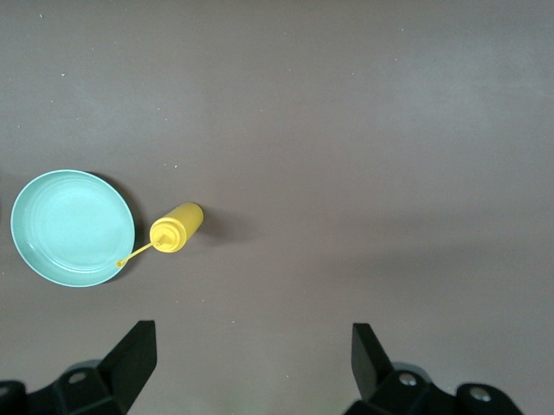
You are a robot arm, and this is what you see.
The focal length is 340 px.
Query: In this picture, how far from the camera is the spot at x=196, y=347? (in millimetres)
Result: 615 millimetres
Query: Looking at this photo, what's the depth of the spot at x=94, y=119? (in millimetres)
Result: 539 millimetres
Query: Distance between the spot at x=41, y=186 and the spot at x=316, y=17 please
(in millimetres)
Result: 518 millimetres
